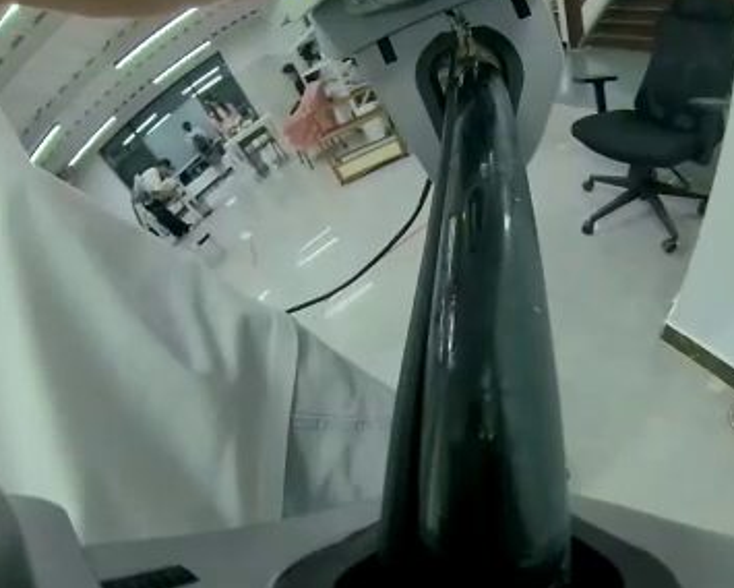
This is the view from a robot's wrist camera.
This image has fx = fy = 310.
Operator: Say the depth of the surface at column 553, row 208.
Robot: 4.6 ft
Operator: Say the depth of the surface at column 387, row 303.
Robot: 5.1 ft
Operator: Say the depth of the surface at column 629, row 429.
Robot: 2.1 ft
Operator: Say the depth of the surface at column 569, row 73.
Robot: 6.7 ft
